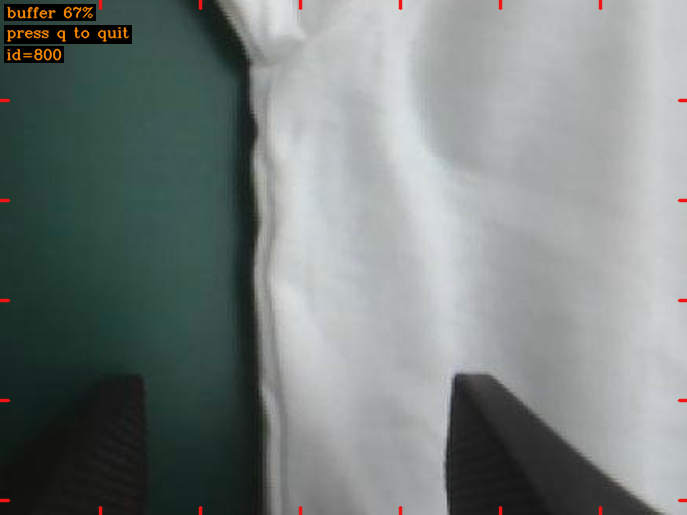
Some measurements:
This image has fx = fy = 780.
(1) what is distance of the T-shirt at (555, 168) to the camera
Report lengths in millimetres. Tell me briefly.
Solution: 162 millimeters.
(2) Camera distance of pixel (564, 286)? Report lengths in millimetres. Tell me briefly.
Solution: Approximately 161 millimeters.
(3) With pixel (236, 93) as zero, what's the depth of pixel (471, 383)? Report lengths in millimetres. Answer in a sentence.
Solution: That's about -25 millimeters.
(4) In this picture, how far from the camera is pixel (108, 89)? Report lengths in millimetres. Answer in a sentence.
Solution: The camera is 131 millimeters from pixel (108, 89).
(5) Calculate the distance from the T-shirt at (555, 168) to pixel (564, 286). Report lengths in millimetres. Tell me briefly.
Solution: 24 millimeters
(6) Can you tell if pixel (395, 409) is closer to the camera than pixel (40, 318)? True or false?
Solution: false
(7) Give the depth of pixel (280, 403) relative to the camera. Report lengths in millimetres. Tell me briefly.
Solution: Roughly 138 millimeters.
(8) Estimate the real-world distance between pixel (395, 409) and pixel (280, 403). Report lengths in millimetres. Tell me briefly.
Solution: approx 22 millimeters
